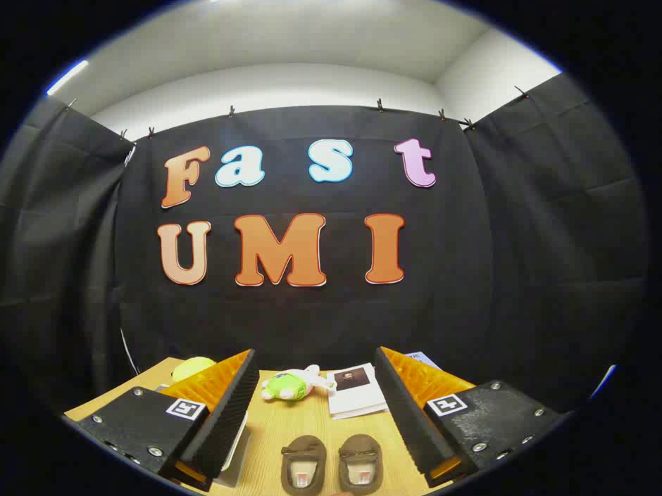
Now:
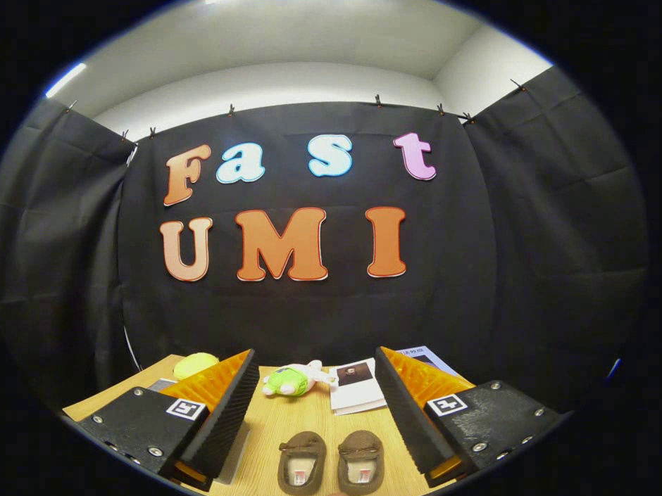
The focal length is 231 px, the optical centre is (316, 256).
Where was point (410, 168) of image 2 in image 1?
[410, 175]
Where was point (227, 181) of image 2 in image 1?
[226, 184]
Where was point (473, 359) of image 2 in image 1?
[469, 364]
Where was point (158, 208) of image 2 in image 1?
[155, 210]
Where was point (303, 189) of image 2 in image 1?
[303, 194]
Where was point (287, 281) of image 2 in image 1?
[286, 286]
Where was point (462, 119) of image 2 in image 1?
[463, 125]
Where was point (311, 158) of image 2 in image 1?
[311, 163]
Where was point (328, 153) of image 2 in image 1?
[329, 158]
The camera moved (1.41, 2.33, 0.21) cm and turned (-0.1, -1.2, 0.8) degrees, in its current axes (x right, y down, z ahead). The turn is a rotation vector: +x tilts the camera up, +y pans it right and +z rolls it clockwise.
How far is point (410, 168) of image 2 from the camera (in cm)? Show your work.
Match in image 1: (410, 175)
Lens distortion: too large to triangulate
Estimated depth: about 85.9 cm
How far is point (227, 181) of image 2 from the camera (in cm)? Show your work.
Match in image 1: (226, 184)
Lens distortion: too large to triangulate
Estimated depth: about 89.2 cm
